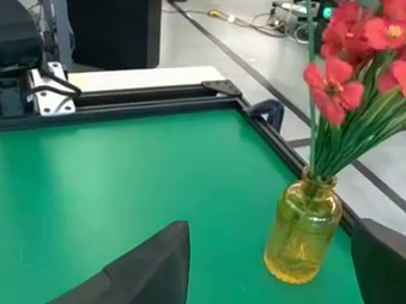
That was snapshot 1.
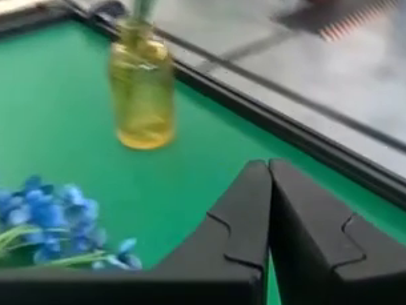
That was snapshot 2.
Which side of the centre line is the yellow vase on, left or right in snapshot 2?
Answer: Left.
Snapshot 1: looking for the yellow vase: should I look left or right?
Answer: Right.
